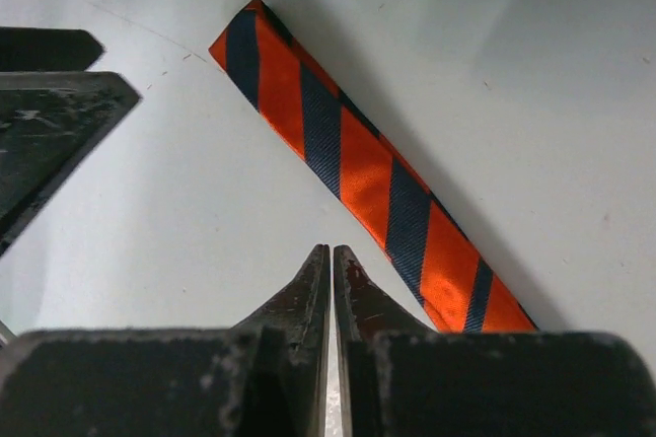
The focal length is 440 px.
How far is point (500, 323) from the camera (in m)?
0.19
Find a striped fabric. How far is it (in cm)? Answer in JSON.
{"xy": [308, 111], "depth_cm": 19.9}
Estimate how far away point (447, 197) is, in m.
0.20
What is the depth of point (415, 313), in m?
0.22
